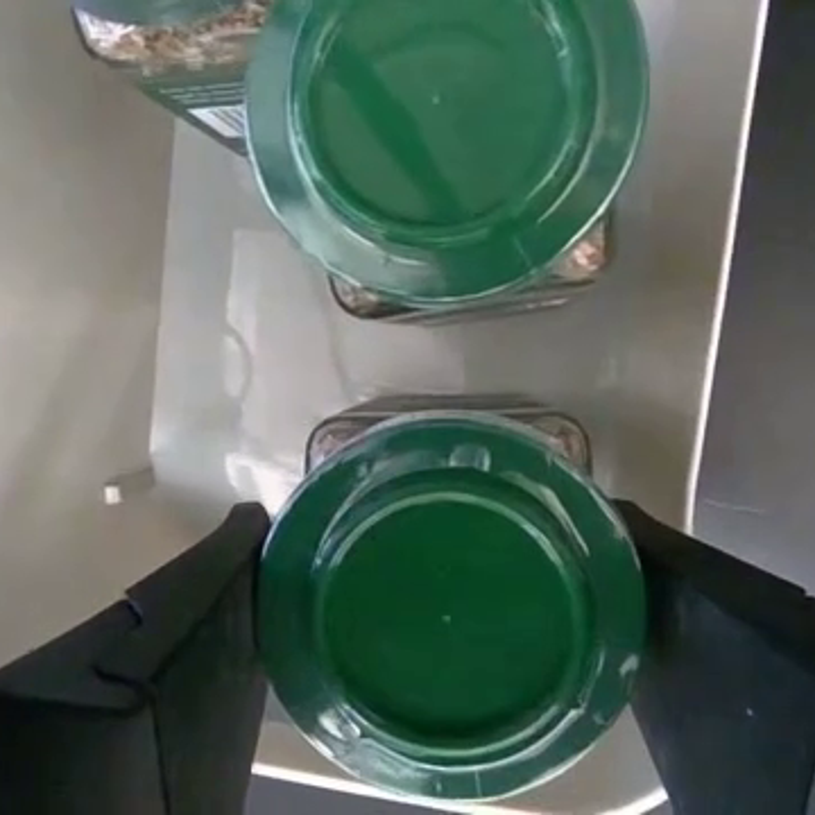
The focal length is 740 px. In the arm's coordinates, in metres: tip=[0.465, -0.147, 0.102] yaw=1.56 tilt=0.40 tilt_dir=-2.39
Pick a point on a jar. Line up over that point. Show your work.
Jar: pixel (444, 610)
Where the gripper would land: (434, 542)
Error right in the image ≈ 0.007 m
Error up in the image ≈ -0.001 m
Image right, in the arm's axes = (cos(yaw), sin(yaw)) = (cos(1.56), sin(1.56)) = (0.011, 1.000)
Image up, in the arm's axes = (-sin(yaw), cos(yaw)) = (-1.000, 0.011)
Move = error right · image right + error up · image up = 0.007 · (0.011, 1.000) + (-0.001) · (-1.000, 0.011) = (0.001, 0.007) m
Goal = tip + move = (0.465, -0.147) + (0.001, 0.007) = (0.466, -0.140) m
Distance to move = √(0.001² + 0.007²) = 0.007 m
Lined up before the move (within 0.02 m)? 0.007 < 0.02, so yes
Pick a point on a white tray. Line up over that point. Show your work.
White tray: pixel (44, 408)
Where the gripper would land: (434, 542)
Error right in the image ≈ -0.089 m
Error up in the image ≈ 0.018 m
Image right, in the arm's axes = (cos(yaw), sin(yaw)) = (cos(1.56), sin(1.56)) = (0.011, 1.000)
Image up, in the arm's axes = (-sin(yaw), cos(yaw)) = (-1.000, 0.011)
Move = error right · image right + error up · image up = -0.089 · (0.011, 1.000) + 0.018 · (-1.000, 0.011) = (-0.019, -0.089) m
Goal = tip + move = (0.465, -0.147) + (-0.019, -0.089) = (0.446, -0.236) m
Distance to move = √((-0.019)² + (-0.089)²) = 0.091 m
Lined up before the move (within 0.02 m)? 0.091 ≥ 0.02, so no
